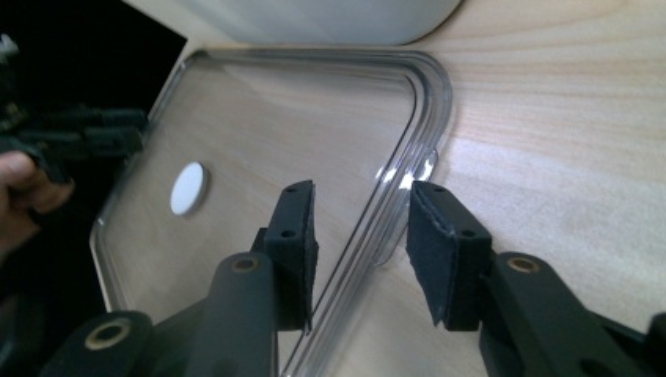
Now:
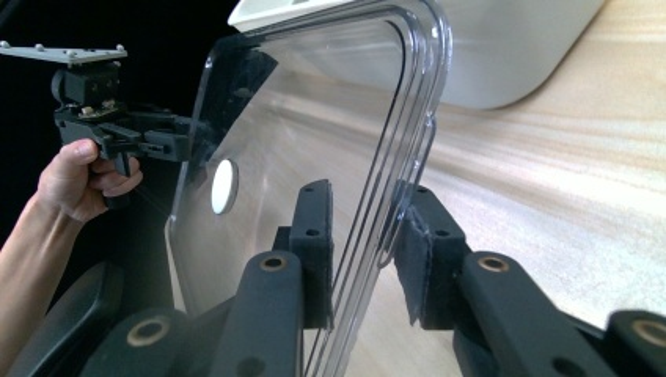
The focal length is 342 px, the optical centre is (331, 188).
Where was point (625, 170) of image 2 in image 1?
[554, 79]
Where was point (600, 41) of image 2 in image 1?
out of view
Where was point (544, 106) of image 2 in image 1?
[463, 29]
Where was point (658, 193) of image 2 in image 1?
[588, 97]
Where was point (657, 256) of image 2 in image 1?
[596, 162]
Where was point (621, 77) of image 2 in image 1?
out of view
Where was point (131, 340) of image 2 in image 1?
on the gripper
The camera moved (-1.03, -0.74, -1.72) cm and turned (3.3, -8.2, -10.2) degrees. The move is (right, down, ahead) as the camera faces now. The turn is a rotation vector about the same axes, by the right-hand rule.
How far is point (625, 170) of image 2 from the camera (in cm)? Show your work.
Same point in image 1: (554, 79)
Lens distortion: small
With the camera's turn undone = (554, 79) rotated by (-3.3, 8.2, 10.2) degrees = (644, 139)
Disparity in y = 139 − 170 = -31 px
Pixels from centre = 139 − 188 = -49 px
Depth = (focal length × move down − pixels from centre × move ahead) ÷ disparity = (342 × (-0.74) − (-49) × (-1.72)) ÷ (-31) = (-253.08 − 84.28) ÷ (-31) = -337.36 ÷ (-31) = 10.9 cm
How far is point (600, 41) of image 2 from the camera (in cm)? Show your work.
Same point in image 1: out of view, so can't triangulate
Estimated depth ≈ 13.5 cm
